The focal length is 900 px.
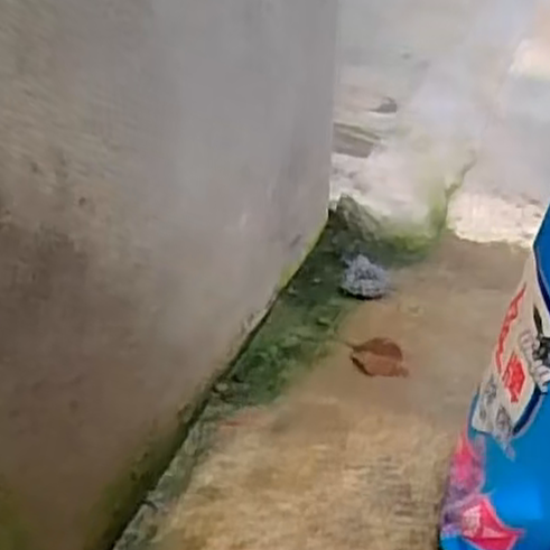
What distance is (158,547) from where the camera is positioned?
818mm

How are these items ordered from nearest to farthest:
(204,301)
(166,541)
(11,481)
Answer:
(11,481), (166,541), (204,301)

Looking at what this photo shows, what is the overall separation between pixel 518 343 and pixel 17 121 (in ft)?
1.265

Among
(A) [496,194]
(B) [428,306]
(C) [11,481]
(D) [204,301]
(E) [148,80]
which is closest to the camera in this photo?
(C) [11,481]

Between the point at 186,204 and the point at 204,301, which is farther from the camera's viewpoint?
the point at 204,301

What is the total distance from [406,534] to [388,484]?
0.068 metres

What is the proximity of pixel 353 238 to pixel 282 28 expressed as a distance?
42.8 centimetres

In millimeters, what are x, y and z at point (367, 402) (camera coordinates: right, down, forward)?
(105, 144, 1003)

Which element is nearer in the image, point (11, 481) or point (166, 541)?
point (11, 481)

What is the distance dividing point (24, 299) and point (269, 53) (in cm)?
42.5

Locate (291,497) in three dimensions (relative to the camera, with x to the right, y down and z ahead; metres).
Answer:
(0.016, 0.218, 0.869)

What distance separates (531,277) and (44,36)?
378mm

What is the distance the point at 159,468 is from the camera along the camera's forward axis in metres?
0.883

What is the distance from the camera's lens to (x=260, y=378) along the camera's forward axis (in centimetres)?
103.0

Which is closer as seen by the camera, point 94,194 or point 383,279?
point 94,194

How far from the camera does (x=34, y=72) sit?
592 millimetres

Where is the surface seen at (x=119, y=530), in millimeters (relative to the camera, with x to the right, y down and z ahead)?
(-140, 232, 821)

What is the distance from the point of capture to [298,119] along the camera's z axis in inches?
42.17

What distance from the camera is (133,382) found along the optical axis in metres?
0.802

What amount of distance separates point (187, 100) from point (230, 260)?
211mm

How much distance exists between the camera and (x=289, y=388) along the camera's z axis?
102.2 cm

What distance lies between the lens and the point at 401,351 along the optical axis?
1082 mm

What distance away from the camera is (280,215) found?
1116 mm
